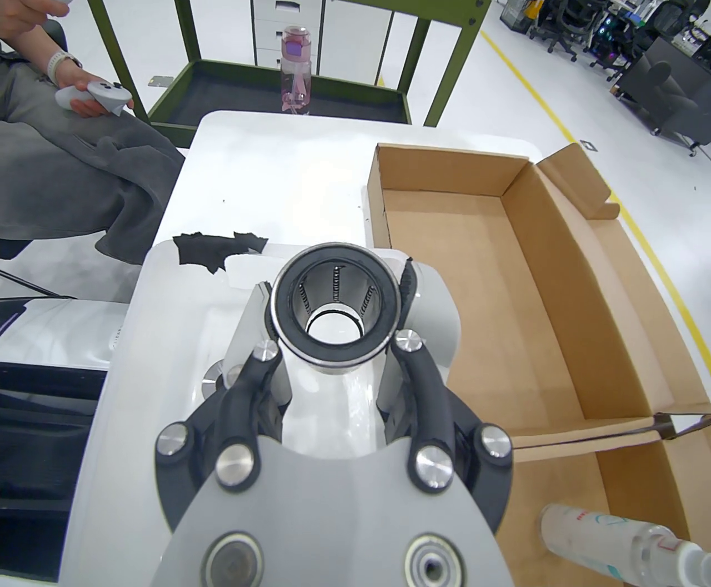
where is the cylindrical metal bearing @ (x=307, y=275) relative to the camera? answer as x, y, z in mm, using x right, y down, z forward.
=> -16, -4, 113
